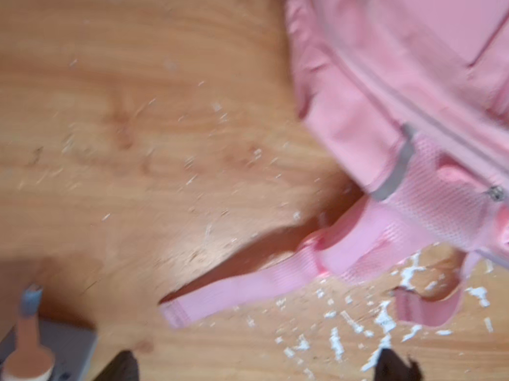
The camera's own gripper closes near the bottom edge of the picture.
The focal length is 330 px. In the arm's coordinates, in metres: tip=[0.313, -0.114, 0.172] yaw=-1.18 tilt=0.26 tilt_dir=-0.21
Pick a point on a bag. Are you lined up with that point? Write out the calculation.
Bag: pixel (501, 31)
Spot straight below the gripper: (217, 197)
Offset right in the image ≈ 0.166 m
Offset up in the image ≈ 0.105 m
Image right, in the arm's axes = (cos(yaw), sin(yaw)) = (cos(-1.18), sin(-1.18)) = (0.381, -0.925)
Image up, in the arm's axes = (-sin(yaw), cos(yaw)) = (0.925, 0.381)
Move = offset right * image right + offset up * image up = 0.166 * (0.381, -0.925) + 0.105 * (0.925, 0.381) = (0.160, -0.114) m
Goal = tip + move = (0.313, -0.114) + (0.160, -0.114) = (0.473, -0.228) m
Distance to move = sqrt(0.160^2 + (-0.114)^2) = 0.196 m
Lined up (within 0.02 m)? 0.196 >= 0.02, so no
